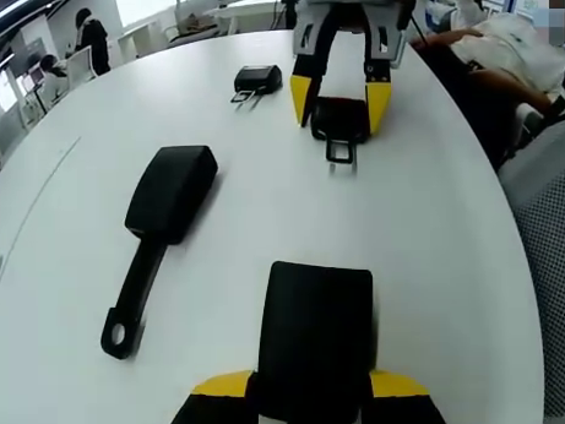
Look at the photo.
Q: Depth comparison between the point at (382, 297) and the point at (261, 373): which is farther? Return JSON.
A: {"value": "point at (382, 297)"}
Q: Is the point at (156, 257) further away from the camera than the point at (288, 140)? Return JSON.
A: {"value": false}
Q: So how far is the point at (107, 315) from the point at (516, 306) (cm)? Return JSON.
A: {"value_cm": 27.5}
Q: Range to the point at (254, 237) (cm)? Return JSON.
A: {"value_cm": 16.5}
Q: What's the camera's distance to the point at (516, 306) (cm)? Return JSON.
A: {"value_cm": 11.2}
